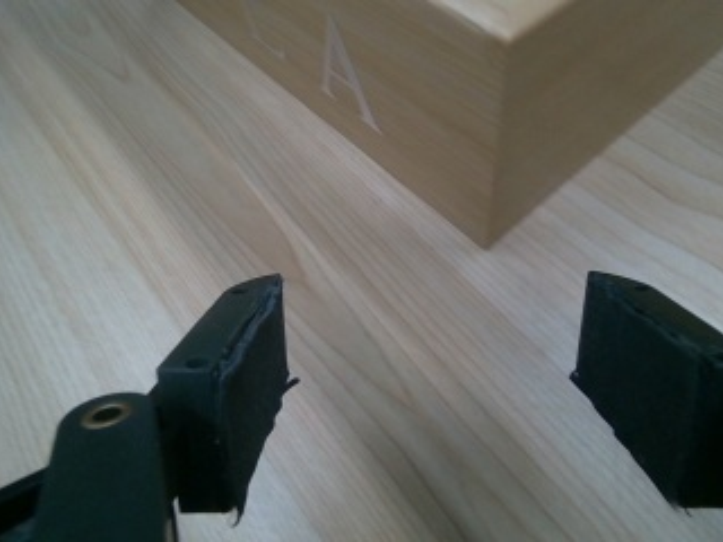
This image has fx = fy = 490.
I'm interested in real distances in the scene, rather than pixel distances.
Euclidean point (150, 403)–point (231, 500): 0.018 metres
camera depth of point (333, 326): 0.148 metres
greater camera distance (point (32, 348), point (231, 500)): point (32, 348)
